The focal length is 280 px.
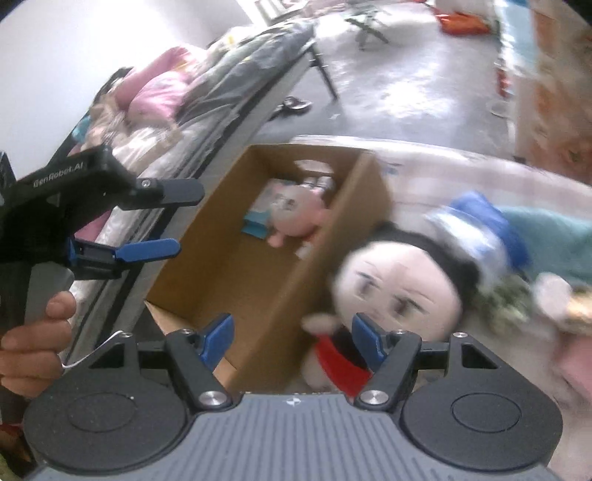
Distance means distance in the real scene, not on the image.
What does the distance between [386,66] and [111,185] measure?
5.816ft

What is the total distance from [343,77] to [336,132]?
58.7 cm

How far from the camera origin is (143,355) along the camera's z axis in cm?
8.2

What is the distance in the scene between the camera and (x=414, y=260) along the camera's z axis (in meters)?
0.251

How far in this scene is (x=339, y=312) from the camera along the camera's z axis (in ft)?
0.963

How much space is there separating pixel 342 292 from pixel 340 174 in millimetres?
225

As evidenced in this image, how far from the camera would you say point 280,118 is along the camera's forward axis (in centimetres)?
151.6

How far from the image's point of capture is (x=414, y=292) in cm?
23.6

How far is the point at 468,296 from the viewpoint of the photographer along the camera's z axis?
0.236m

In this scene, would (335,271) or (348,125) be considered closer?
(335,271)

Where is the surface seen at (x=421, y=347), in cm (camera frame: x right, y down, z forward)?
(4.6, 3.5, 8.9)

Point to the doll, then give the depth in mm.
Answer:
(403, 292), 240 mm

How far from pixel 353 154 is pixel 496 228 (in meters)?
0.217

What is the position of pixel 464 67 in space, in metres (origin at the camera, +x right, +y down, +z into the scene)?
(0.932, -1.015, 1.044)

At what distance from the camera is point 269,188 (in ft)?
1.817

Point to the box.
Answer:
[296,259]

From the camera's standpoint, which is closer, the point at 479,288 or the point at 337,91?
the point at 479,288

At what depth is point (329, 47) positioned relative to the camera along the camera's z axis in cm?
182.6

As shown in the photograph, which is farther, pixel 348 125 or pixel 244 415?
pixel 348 125
